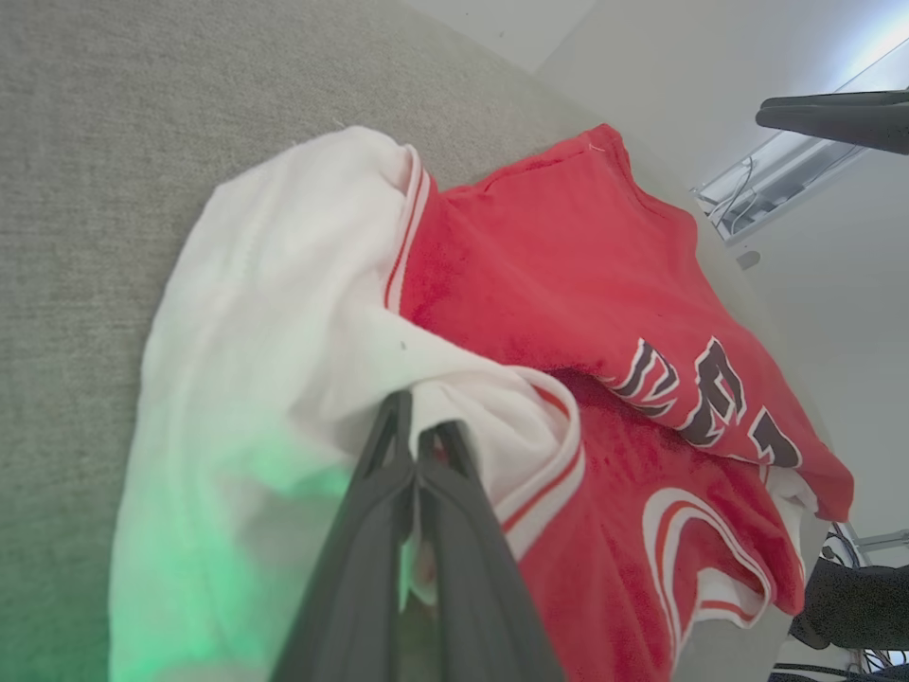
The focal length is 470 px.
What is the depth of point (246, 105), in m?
0.17
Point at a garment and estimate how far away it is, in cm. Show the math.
Location: (551, 276)
Opposite edges: (509, 166), (731, 620)
Size in the image = sqrt((731 - 509)^2 + (620 - 166)^2) = 505 px
Real size: about 23.3 cm
Depth = focal length * real size / size in the image = 470 * 23.3 / 505 = 21.7 cm
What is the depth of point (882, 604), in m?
0.71
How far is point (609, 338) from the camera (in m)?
0.20
